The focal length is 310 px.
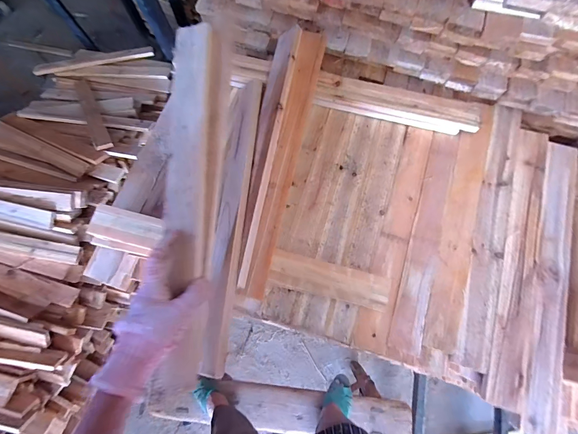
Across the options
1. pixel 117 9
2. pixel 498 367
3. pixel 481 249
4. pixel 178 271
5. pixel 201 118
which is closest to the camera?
pixel 178 271

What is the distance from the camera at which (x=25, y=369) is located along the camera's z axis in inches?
32.88

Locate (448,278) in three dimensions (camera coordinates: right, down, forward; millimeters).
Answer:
(272, 103, 524)

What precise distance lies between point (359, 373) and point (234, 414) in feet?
2.184

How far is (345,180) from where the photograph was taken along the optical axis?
0.573 meters

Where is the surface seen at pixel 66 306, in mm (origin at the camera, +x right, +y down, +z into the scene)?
(-630, 251, 875)

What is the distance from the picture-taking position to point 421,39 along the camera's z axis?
0.524 meters

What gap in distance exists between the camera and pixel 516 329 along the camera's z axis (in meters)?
0.494

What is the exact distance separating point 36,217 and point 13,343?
345mm

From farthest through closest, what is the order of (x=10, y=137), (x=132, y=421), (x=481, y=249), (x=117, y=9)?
(x=117, y=9) → (x=132, y=421) → (x=10, y=137) → (x=481, y=249)

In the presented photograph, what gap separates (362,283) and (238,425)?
804mm

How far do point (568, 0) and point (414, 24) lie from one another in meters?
0.190

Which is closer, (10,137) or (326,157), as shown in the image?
(326,157)

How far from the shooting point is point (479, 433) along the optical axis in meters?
1.454

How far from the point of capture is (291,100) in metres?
0.538

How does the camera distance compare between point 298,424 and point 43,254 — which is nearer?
point 43,254

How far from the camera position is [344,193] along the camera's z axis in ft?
1.863

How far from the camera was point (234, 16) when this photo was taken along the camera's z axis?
1.929 feet

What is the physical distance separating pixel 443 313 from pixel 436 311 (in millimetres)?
11

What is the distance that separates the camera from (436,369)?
50.2cm

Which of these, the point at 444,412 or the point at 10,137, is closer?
the point at 10,137

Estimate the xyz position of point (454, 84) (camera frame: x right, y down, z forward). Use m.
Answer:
(0.324, -0.260, 0.590)

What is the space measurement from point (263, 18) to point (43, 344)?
38.62 inches
